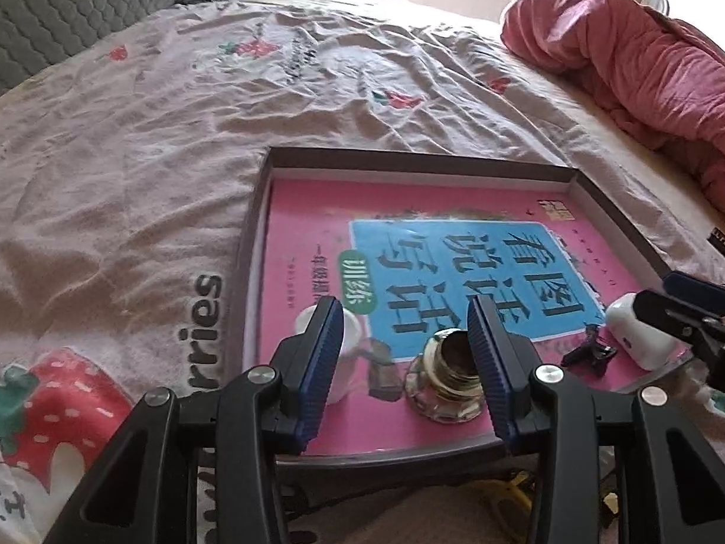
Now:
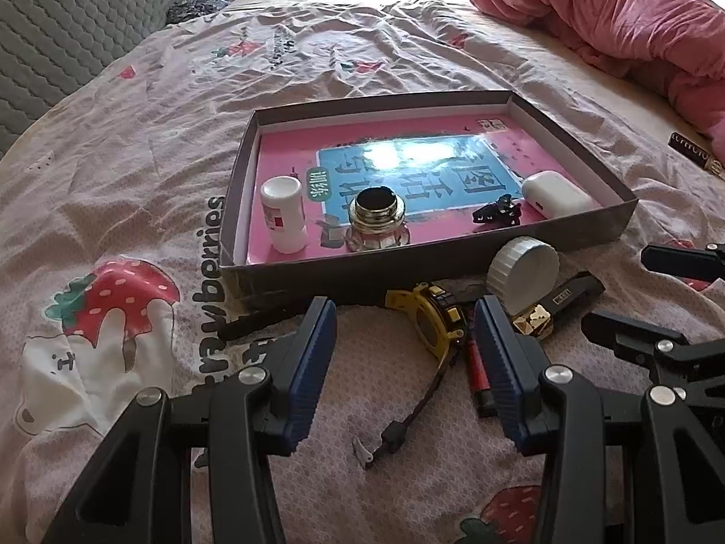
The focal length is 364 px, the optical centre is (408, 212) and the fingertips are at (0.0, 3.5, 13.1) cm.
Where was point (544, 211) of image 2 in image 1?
[632, 351]
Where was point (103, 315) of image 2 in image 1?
[53, 447]
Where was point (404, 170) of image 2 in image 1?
[469, 274]
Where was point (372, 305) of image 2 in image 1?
[442, 484]
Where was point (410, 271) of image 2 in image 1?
[501, 453]
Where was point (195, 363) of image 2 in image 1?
out of view
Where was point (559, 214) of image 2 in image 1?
[650, 359]
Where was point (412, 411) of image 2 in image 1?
out of view
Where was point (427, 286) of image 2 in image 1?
[527, 477]
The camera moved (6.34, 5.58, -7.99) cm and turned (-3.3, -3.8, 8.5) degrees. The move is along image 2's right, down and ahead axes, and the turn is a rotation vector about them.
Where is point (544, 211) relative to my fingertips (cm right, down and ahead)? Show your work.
In image 1: (632, 351)
Lens distortion: too large to triangulate
Depth by eye ≈ 26.4 cm
Right of the camera ≈ 10.3 cm
Down from the camera ≈ -0.1 cm
Offset = (right, down, depth) - fingertips = (10.3, -0.1, 26.4) - (0.0, 3.5, 13.1) = (10.3, -3.6, 13.3) cm
Between the fingers? no
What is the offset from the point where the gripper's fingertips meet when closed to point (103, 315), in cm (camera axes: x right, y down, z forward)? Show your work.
In image 1: (53, 447)
Lens distortion: too large to triangulate
Depth by eye ≈ 16.9 cm
Right of the camera ≈ -20.1 cm
Down from the camera ≈ 6.8 cm
Offset = (right, down, depth) - fingertips = (-20.1, 6.8, 16.9) - (0.0, 3.5, 13.1) = (-20.1, 3.3, 3.8) cm
Between the fingers? no
